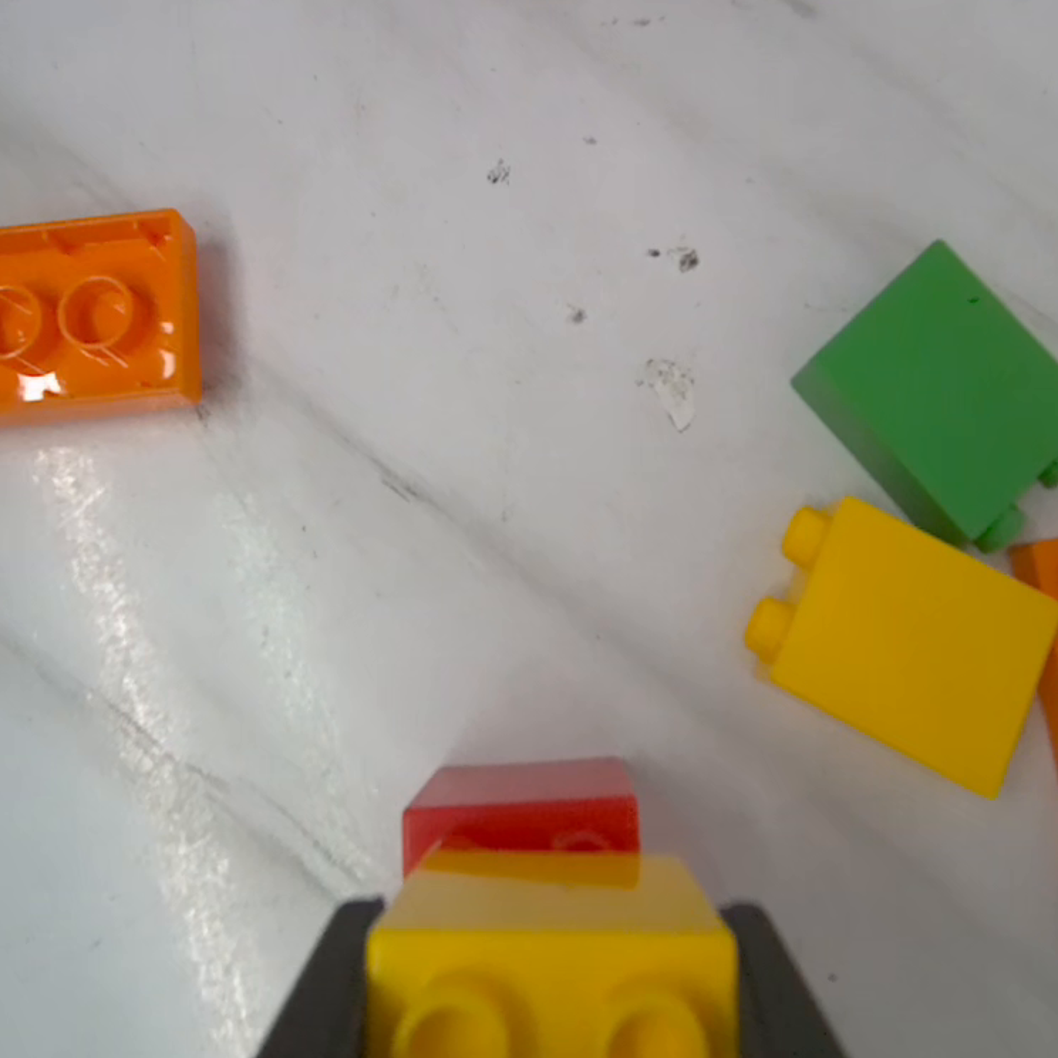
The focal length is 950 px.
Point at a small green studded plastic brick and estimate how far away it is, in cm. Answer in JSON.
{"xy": [962, 414], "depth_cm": 15.8}
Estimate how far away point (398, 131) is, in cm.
18.5
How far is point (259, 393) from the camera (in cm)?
17.6
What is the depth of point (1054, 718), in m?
0.160
